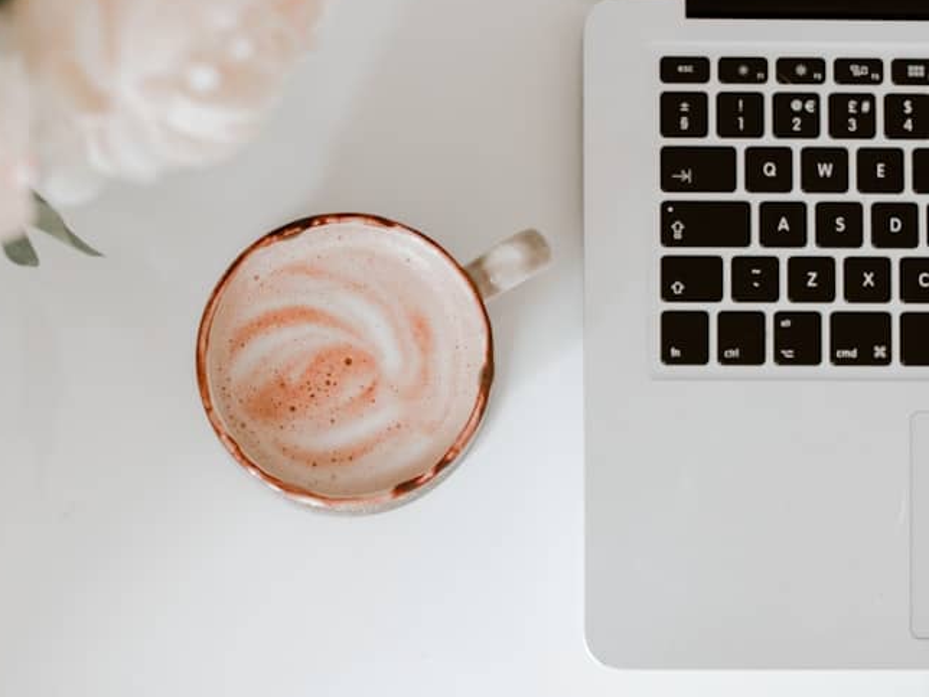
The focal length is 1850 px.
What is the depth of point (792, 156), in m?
0.600
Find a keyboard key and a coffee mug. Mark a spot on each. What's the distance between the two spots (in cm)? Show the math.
Keyboard key: pixel (706, 224), depth ≈ 60.2 cm
Coffee mug: pixel (352, 355), depth ≈ 62.7 cm
Difference in the image plane ≈ 12.3 cm
Depth difference = 62.7 - 60.2 = 2.5 cm
Straight-line distance = √(difference in the image plane² + depth difference²) = √(12.3² + 2.5²) = 12.6 cm
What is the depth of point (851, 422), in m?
0.607
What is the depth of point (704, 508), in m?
0.608
